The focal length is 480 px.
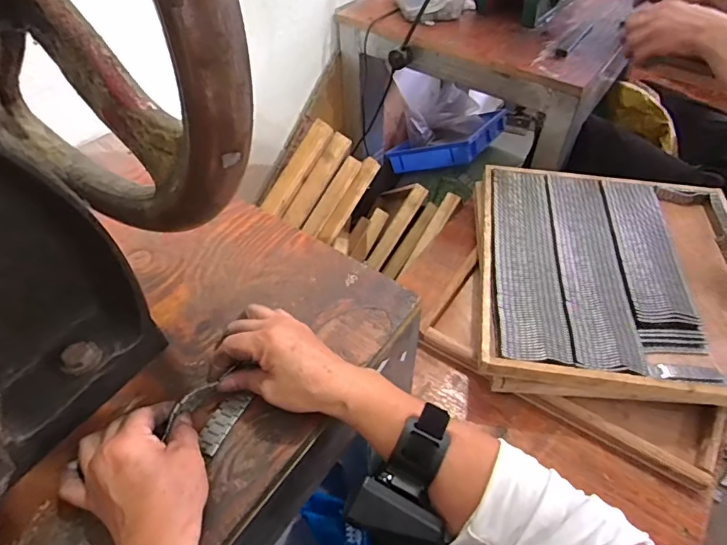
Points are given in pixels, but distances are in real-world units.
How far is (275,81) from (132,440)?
2.409ft

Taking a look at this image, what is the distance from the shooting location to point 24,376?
0.391 meters

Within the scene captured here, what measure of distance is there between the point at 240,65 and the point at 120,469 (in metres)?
0.254

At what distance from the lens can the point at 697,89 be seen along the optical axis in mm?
1112

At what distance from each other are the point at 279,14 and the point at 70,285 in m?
0.640

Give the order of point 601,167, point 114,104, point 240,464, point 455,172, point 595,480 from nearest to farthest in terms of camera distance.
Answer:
point 114,104 < point 240,464 < point 595,480 < point 601,167 < point 455,172

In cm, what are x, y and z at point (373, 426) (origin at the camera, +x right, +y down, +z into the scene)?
(0.8, 11.5, 35.8)

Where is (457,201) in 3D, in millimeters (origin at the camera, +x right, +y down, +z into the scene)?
(173, -131, 867)

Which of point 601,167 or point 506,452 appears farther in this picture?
point 601,167

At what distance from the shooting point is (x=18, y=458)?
0.352 metres

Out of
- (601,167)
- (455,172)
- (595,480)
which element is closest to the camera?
(595,480)

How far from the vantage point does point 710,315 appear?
635 mm

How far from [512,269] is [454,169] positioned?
2.317ft

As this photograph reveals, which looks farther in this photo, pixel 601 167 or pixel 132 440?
pixel 601 167

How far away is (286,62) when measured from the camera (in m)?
0.893

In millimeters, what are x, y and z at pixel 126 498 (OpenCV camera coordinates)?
(-145, 139, 304)

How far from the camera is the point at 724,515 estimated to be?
0.827 m

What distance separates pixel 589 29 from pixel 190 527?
0.993m

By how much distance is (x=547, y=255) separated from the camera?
2.257ft

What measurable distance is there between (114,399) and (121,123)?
0.234 metres

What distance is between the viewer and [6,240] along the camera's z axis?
34.5 centimetres

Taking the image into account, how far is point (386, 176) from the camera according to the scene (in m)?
1.343

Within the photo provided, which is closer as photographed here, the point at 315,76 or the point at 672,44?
the point at 672,44
